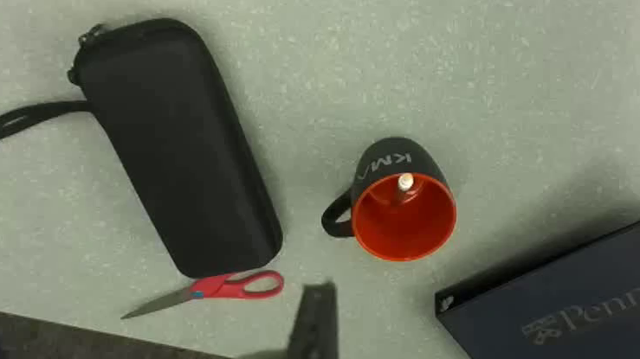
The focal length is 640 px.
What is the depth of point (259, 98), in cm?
55.6
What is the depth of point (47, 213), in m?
0.605
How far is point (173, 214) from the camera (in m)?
0.550
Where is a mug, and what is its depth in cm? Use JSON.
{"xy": [397, 198], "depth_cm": 60.8}
